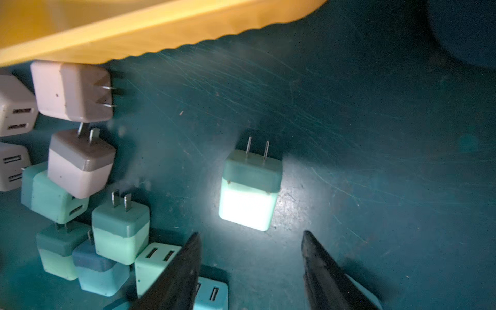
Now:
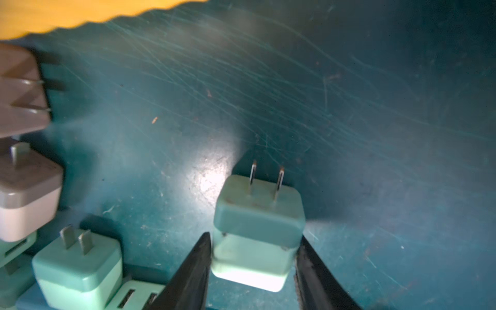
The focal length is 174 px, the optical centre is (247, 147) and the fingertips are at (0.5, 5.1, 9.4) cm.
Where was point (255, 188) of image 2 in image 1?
[250, 155]
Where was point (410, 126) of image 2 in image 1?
[348, 111]
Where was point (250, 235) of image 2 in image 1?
[246, 183]
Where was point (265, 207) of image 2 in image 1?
[256, 165]
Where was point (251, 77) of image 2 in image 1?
[244, 83]
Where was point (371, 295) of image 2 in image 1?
[341, 250]
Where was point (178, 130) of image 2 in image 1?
[196, 119]
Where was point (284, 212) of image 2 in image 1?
[268, 168]
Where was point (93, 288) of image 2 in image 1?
[131, 235]
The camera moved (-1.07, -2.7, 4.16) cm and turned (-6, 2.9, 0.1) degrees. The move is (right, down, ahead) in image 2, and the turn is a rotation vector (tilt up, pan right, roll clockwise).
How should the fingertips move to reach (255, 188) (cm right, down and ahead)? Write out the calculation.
Match in image 1: (250, 155)
Lens distortion: small
Corrected for the turn = (250, 155) rotated by (6, -2.9, -0.1) degrees = (241, 137)
Parallax in y = 137 − 188 = -51 px
Pixels from centre = 137 − 147 = -10 px
Depth = (focal length × move down − pixels from centre × move ahead) / parallax = (174 × (-2.7) − (-10) × 4.16) / (-51) = (-469.8 − (-41.6)) / (-51) = -428.2 / (-51) = 8.4 cm
Right of the camera ≈ 0.4 cm
Down from the camera ≈ 1.8 cm
Offset = (right, down, depth) − fingertips = (0.4, 1.8, 8.4) − (0.5, 5.1, 9.4) = (-0.1, -3.3, -1.0) cm
If I closed now, would that point be between the fingertips? no
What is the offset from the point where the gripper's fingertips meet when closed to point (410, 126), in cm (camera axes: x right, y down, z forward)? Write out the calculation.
Match in image 1: (348, 111)
Lens distortion: small
Corrected for the turn = (348, 111) rotated by (6, -2.9, -0.1) degrees = (339, 93)
Parallax in x = 339 − 410 = -71 px
Pixels from centre = 339 − 247 = 92 px
Depth = (focal length × move right − pixels from centre × move ahead) / parallax = (174 × (-1.07) − 92 × 4.16) / (-71) = (-186.18 − 382.72) / (-71) = -568.9 / (-71) = 8.0 cm
Right of the camera = (x − centre x) × depth / focal length = (410 − 247) × 8.0 / 174 = 7.5 cm
Down from the camera = (y − centre y) × depth / focal length = (126 − 147) × 8.0 / 174 = -1.0 cm
Offset = (right, down, depth) − fingertips = (7.5, -1.0, 8.0) − (0.5, 5.1, 9.4) = (7.0, -6.1, -1.4) cm
If I closed now, would that point be between the fingertips? no
